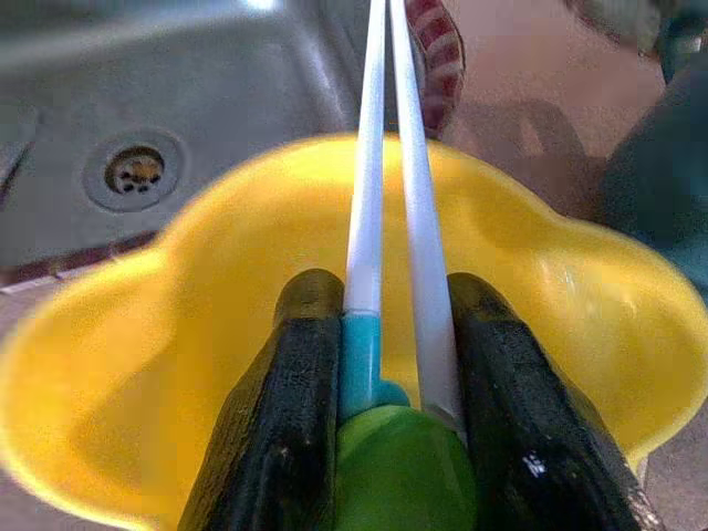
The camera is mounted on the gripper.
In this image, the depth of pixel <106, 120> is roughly 15.6 in.
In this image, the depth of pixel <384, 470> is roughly 2.5 in.
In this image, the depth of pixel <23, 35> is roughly 15.2 in.
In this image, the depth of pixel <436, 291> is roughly 3.3 in.
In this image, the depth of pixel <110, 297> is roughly 3.8 in.
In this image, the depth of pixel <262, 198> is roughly 4.4 in.
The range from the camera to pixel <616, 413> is 4.0 in.
